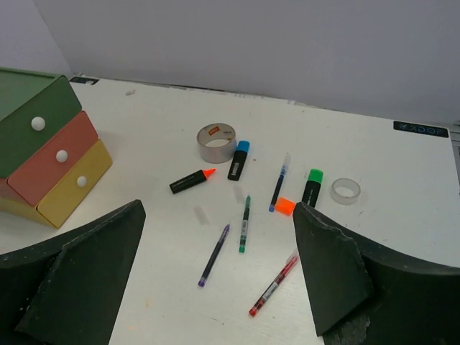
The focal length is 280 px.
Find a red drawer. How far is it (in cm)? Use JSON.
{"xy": [36, 177], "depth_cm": 46.8}
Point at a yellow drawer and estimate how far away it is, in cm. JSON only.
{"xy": [60, 203], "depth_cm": 52.2}
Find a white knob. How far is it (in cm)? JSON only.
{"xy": [37, 122], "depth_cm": 44.1}
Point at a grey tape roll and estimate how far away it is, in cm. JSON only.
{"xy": [214, 131], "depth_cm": 64.4}
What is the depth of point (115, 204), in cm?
56.2
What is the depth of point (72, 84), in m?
0.909
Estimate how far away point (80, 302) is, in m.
0.087
